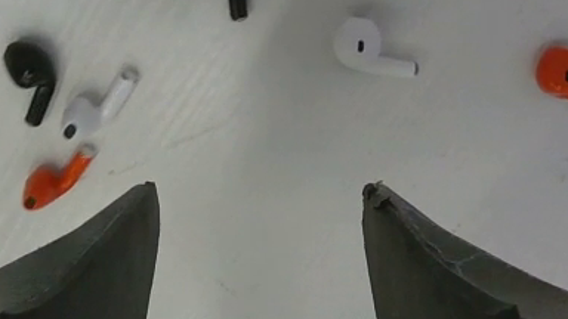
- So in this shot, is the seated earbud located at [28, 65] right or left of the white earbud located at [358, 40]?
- left
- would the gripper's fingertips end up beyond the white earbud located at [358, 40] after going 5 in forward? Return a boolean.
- true
